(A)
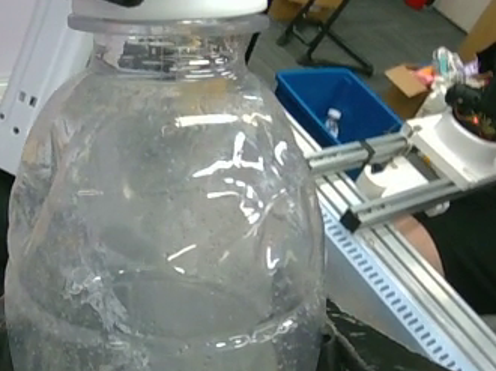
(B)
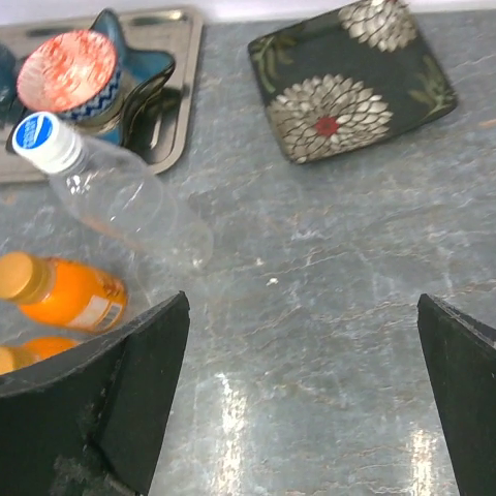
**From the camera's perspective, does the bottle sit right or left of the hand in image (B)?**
left

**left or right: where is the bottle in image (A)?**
left

